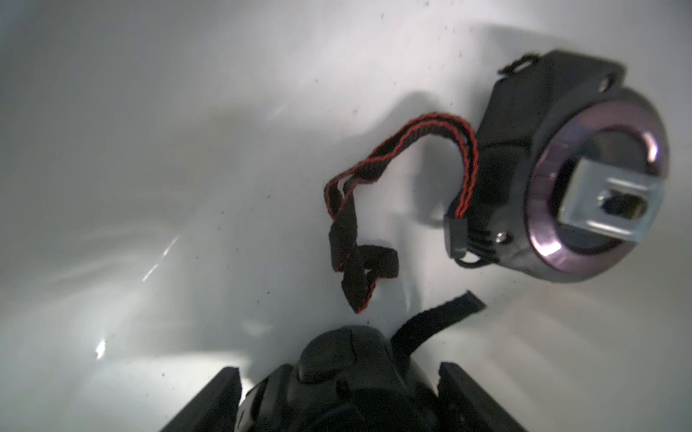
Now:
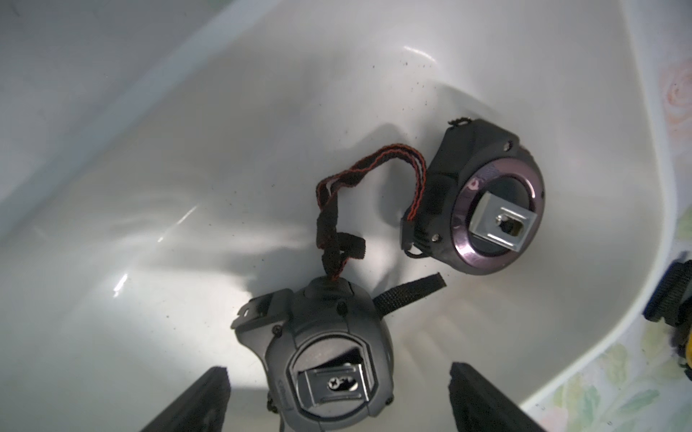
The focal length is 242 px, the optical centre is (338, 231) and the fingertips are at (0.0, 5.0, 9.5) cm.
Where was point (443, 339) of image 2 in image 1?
[519, 371]
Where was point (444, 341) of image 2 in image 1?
[522, 374]
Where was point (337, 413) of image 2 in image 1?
out of view
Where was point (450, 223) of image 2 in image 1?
[524, 213]
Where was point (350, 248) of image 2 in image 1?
[379, 265]
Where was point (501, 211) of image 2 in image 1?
[607, 185]
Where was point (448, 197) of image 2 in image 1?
[517, 175]
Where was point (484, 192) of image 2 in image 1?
[577, 159]
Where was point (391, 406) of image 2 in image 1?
out of view
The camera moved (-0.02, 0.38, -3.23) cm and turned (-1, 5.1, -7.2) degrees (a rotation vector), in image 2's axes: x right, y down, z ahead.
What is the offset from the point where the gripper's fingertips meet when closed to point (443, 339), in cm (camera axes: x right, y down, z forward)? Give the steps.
Same point in image 1: (519, 371)
Lens distortion: small
Corrected for the turn = (519, 371) rotated by (1, -5.1, 7.2) degrees = (469, 377)
Shift in y = 377 − 339 = 38 px
Pixels from centre = 377 − 231 = 146 px
Depth = (focal length × move down − pixels from centre × move ahead) ÷ shift = (242 × 0.38 − 146 × (-3.23)) ÷ 38 = (91.96 − (-471.58)) ÷ 38 = 563.54 ÷ 38 = 14.8 cm
Right of the camera ≈ 6.4 cm
Down from the camera ≈ 6.2 cm
Offset = (right, down, depth) − fingertips = (6.4, 6.2, 14.8) − (0.0, 5.0, 9.5) = (6.4, 1.2, 5.3) cm
Between the fingers? no
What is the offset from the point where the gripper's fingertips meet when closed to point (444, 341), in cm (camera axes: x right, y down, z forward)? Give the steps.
Same point in image 1: (522, 374)
Lens distortion: small
Corrected for the turn = (522, 374) rotated by (1, -5.1, 7.2) degrees = (471, 380)
Shift in y = 380 − 341 = 39 px
Pixels from centre = 380 − 231 = 149 px
Depth = (focal length × move down − pixels from centre × move ahead) ÷ shift = (242 × 0.38 − 149 × (-3.23)) ÷ 39 = (91.96 − (-481.27)) ÷ 39 = 573.23 ÷ 39 = 14.7 cm
Right of the camera ≈ 6.5 cm
Down from the camera ≈ 6.3 cm
Offset = (right, down, depth) − fingertips = (6.5, 6.3, 14.7) − (0.0, 5.0, 9.5) = (6.5, 1.3, 5.2) cm
Between the fingers? no
